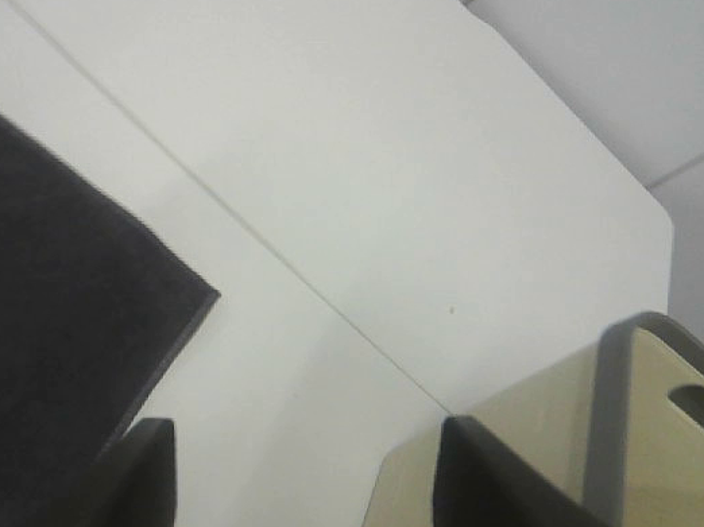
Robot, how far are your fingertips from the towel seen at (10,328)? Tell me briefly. The towel seen at (10,328) sits 29.5 centimetres from the gripper's fingertips.
